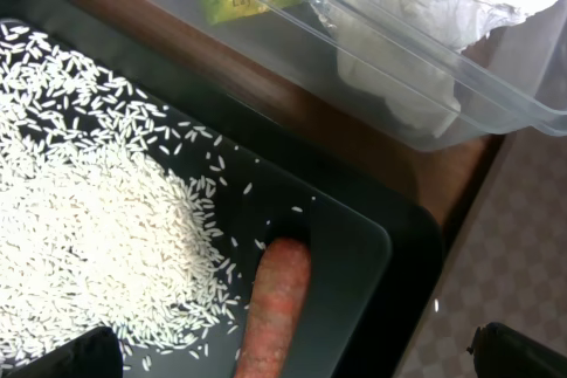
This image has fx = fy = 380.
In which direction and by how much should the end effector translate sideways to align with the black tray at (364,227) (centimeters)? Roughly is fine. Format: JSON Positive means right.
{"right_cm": 4}

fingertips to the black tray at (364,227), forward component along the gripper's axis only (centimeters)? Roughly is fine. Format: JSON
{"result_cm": 13}

